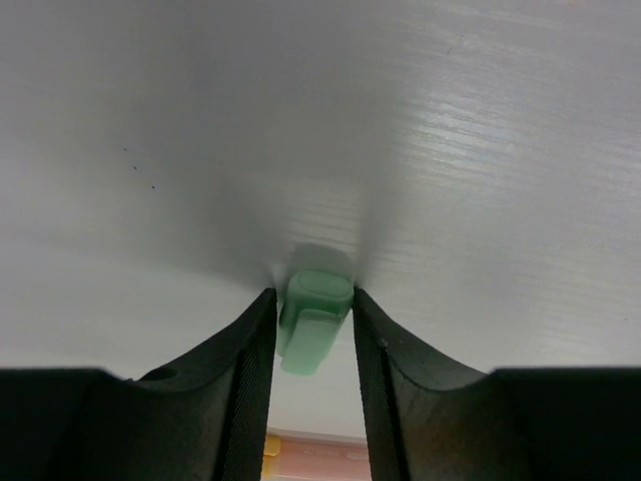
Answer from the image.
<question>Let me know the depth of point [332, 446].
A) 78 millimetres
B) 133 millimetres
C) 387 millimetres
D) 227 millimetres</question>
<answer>D</answer>
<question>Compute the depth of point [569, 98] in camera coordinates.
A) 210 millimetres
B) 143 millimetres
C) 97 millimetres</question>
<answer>C</answer>
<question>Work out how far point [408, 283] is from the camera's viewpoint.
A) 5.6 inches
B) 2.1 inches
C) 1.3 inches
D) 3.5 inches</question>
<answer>A</answer>
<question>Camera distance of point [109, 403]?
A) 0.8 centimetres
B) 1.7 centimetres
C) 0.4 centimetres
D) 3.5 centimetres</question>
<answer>D</answer>
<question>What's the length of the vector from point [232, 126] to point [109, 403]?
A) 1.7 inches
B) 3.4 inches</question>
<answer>B</answer>
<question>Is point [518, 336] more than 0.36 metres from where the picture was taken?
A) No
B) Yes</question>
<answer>A</answer>
